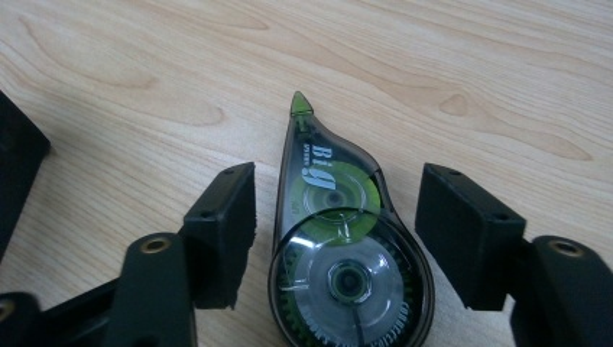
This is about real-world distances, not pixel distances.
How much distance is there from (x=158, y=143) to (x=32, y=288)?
6.5cm

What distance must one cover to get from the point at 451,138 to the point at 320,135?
0.060m

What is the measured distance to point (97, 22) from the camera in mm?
172

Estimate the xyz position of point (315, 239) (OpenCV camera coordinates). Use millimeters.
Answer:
(3, 21, 98)

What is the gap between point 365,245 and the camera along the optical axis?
0.097 metres

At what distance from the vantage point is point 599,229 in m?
0.116

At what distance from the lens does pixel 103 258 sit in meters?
0.109

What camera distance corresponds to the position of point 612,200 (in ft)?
0.401

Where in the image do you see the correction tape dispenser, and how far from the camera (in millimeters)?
(340, 245), 97 millimeters

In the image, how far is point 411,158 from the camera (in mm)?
130

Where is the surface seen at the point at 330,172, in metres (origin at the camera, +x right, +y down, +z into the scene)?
(0.008, 0.000, 0.110)

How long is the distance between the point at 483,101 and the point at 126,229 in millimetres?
161

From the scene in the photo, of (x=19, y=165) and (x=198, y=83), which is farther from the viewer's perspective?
(x=198, y=83)

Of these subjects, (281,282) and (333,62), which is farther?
(333,62)

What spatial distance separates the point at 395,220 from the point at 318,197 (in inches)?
1.02

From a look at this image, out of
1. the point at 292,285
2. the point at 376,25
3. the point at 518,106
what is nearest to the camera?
the point at 292,285

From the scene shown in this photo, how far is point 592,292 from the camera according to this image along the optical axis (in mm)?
52

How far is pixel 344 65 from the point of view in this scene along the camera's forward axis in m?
0.157
